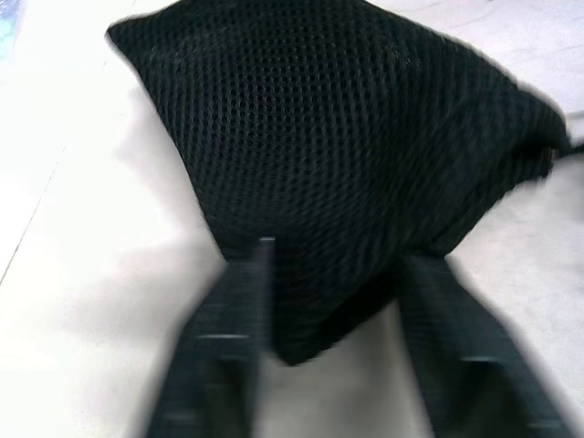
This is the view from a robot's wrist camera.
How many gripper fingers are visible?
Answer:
Two gripper fingers are visible.
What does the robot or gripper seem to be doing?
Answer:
It seems to be picking up or handling a dark mesh item by one of its corners.
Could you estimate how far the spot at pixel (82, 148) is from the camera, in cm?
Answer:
18
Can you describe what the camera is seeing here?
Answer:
A piece of dark, mesh-textured material, possibly a pouch, takes up much of the view above a pale, smooth surface. Two blurry dark gripper fingers reach in from the bottom edge, one on each side of the material's lowest corner. Part of something light blue shows in the top left corner.
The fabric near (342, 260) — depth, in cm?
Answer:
9
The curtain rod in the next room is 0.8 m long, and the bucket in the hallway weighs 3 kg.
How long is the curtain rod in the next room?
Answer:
The curtain rod in the next room is 0.8 m long.
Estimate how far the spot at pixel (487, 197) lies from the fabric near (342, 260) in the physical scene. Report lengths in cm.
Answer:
4
